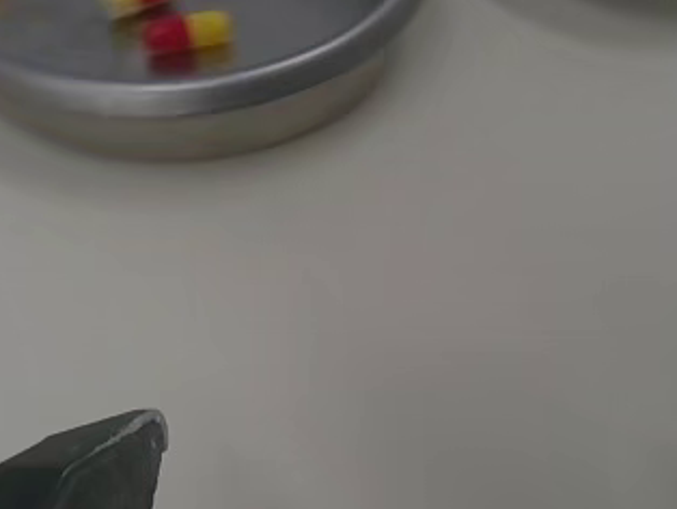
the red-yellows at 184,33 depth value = 0.18 m.
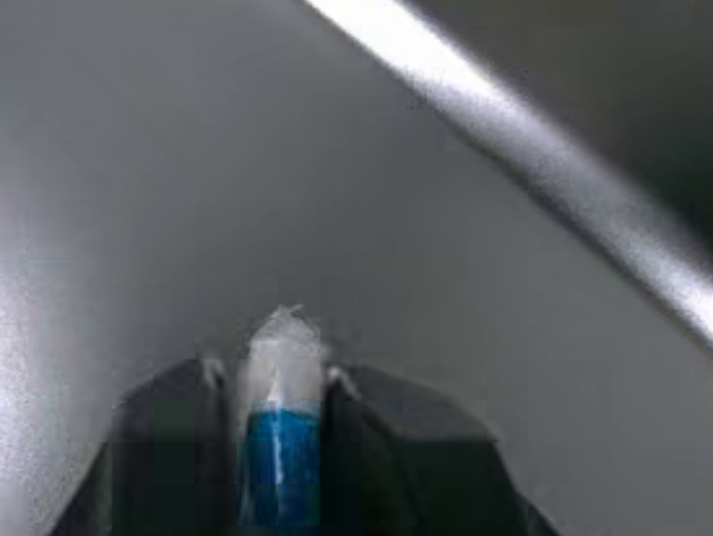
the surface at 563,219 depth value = 0.13 m.
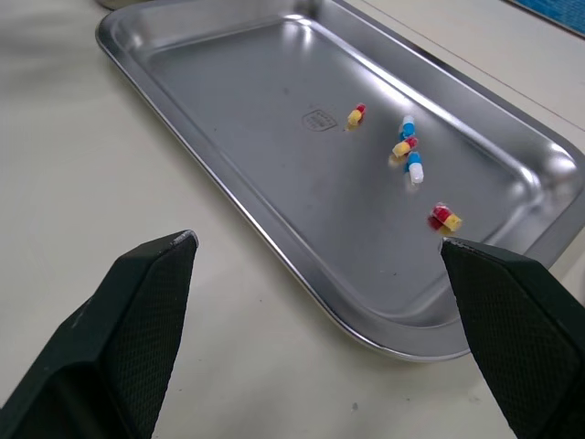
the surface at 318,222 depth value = 0.20 m.
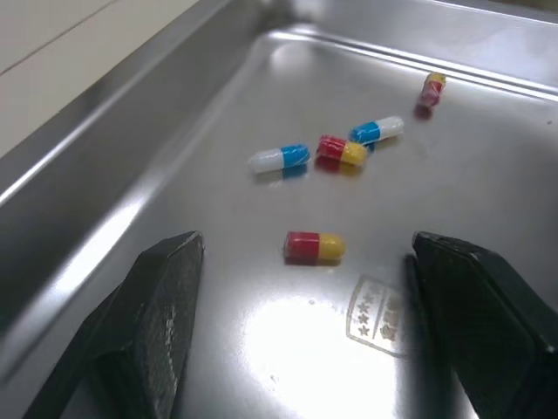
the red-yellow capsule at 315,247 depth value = 0.10 m.
